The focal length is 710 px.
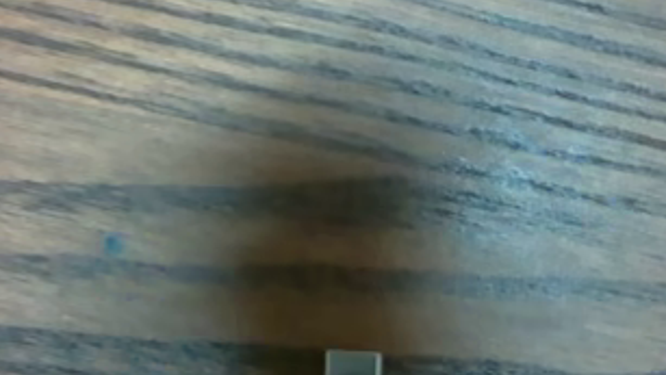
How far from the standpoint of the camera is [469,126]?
0.336 ft

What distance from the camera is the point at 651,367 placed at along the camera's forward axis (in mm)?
99

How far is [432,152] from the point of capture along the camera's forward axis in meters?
0.10

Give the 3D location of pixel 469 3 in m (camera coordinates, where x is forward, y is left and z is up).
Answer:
(0.104, -0.020, 0.027)

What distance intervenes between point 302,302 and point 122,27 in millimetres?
48

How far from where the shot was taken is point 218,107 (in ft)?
0.34

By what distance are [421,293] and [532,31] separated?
0.137ft

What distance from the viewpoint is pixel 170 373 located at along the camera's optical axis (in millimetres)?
101

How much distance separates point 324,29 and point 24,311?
0.06 metres

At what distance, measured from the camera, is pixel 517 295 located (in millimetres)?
100

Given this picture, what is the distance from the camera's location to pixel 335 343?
0.10 meters

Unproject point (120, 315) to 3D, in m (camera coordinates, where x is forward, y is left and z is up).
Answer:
(0.102, 0.030, -0.018)

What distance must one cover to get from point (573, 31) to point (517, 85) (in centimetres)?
1.2

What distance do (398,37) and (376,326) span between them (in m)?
0.04

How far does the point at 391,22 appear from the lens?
4.09 inches

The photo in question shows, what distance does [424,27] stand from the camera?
0.10m

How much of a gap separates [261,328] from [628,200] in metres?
0.06

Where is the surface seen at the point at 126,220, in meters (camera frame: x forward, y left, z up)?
(0.103, 0.029, -0.005)
